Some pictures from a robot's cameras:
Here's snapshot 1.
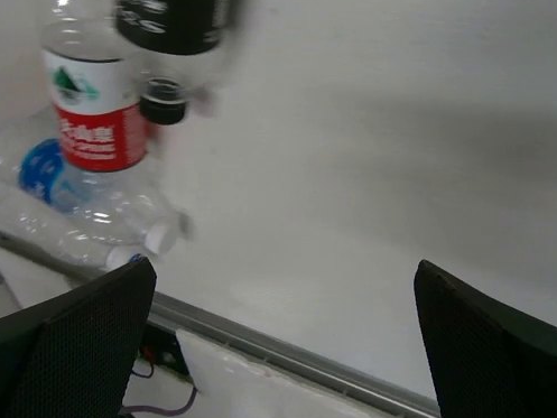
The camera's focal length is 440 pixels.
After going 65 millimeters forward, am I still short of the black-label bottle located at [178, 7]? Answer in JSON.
{"value": true}

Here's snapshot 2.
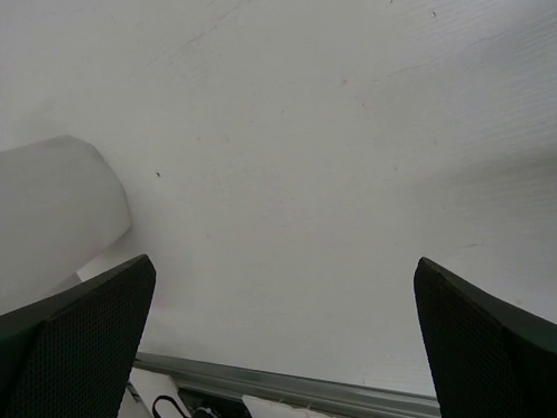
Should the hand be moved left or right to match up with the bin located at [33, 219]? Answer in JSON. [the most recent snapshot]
{"value": "left"}

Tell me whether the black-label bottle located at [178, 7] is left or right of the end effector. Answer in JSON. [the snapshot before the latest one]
{"value": "left"}

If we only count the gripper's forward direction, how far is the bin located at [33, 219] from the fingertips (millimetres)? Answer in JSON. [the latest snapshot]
{"value_mm": 215}

